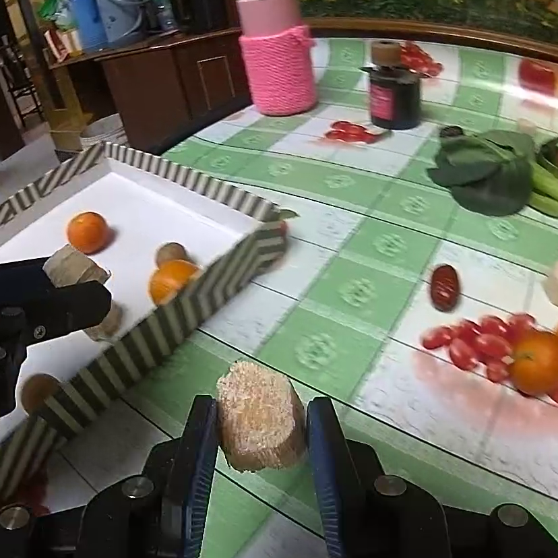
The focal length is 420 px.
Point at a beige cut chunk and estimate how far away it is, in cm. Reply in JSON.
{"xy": [261, 414], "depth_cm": 11.2}
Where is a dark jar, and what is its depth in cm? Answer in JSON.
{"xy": [392, 85], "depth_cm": 35.3}
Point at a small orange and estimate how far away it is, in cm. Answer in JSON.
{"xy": [89, 231], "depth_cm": 28.2}
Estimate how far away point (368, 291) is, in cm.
23.6
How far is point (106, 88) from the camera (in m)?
1.809
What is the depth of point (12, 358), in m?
0.106
